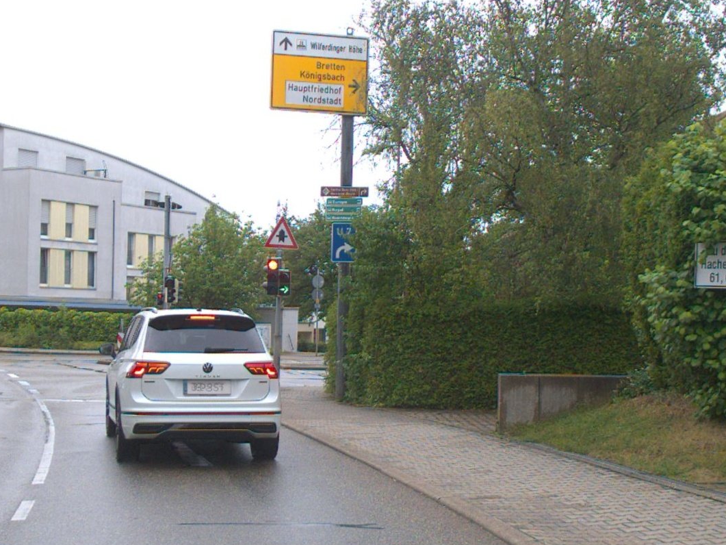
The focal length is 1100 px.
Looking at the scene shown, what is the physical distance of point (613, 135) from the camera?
1999cm

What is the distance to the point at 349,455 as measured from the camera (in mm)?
13110

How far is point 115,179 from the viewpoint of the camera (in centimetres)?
7429

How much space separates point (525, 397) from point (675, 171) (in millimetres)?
3633

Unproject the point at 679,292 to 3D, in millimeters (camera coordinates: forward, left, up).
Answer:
(11341, -3164, -201)

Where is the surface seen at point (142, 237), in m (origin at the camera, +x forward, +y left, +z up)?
(73.19, 14.75, 2.20)

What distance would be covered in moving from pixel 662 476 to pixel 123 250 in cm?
6392

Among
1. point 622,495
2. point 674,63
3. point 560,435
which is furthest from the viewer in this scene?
point 674,63

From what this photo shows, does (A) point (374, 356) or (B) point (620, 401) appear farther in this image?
(A) point (374, 356)

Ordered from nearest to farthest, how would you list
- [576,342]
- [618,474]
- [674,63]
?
[618,474] → [674,63] → [576,342]

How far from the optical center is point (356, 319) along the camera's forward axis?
21655 mm

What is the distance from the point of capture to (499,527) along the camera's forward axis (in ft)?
27.3

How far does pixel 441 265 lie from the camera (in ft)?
65.6

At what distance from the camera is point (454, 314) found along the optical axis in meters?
19.9

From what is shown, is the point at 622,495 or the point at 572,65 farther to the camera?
the point at 572,65

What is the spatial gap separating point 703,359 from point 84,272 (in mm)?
60861

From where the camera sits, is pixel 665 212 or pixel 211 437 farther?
pixel 665 212

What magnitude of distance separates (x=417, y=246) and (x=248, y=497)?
10861mm

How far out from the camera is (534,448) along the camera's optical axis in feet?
42.1

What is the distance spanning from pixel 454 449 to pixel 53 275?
56678 millimetres

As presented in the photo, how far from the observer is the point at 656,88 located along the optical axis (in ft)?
61.1

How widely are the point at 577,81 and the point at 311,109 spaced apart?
18.2ft

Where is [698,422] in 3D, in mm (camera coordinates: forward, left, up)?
(11916, -3532, -1509)
